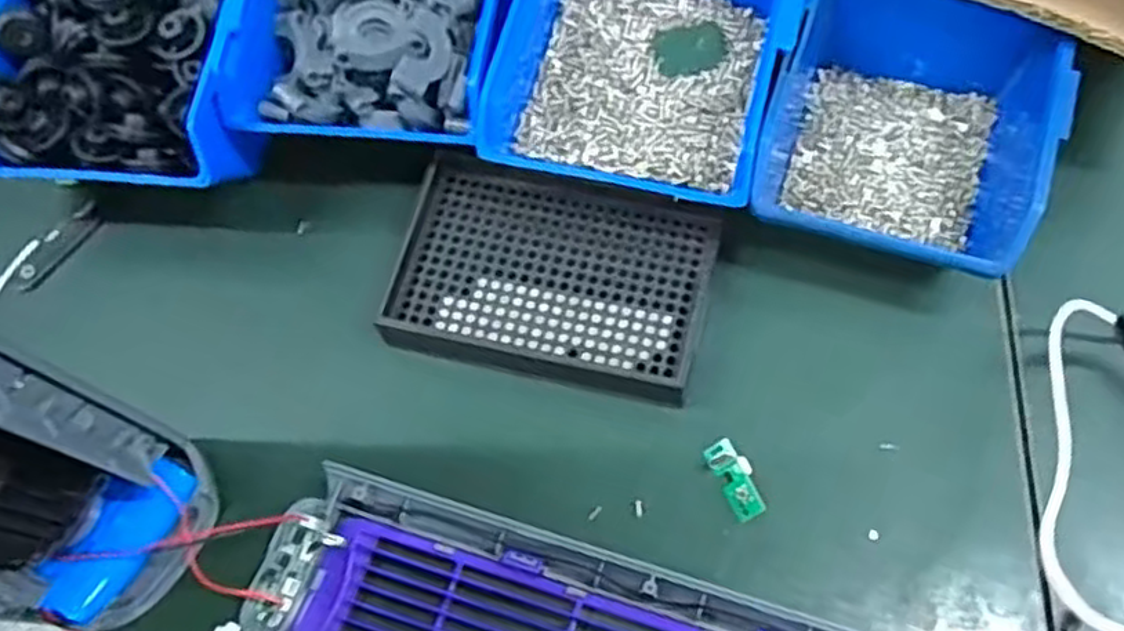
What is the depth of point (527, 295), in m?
0.380
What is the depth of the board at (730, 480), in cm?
35.7
